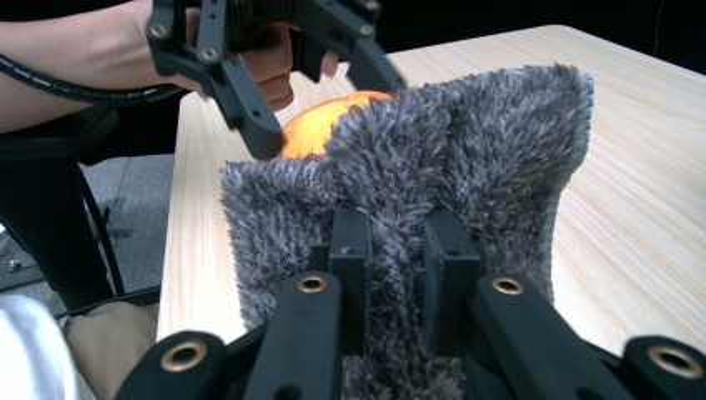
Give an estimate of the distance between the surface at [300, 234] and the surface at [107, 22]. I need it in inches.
9.8 inches
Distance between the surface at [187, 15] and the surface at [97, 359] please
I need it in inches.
10.8 inches
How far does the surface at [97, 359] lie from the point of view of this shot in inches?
11.3 inches
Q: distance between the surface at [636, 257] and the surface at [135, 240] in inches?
54.7 inches
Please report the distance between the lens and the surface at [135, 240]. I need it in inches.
49.3 inches
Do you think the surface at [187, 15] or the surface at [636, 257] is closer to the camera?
The surface at [187, 15]
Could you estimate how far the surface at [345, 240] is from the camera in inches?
3.0 inches
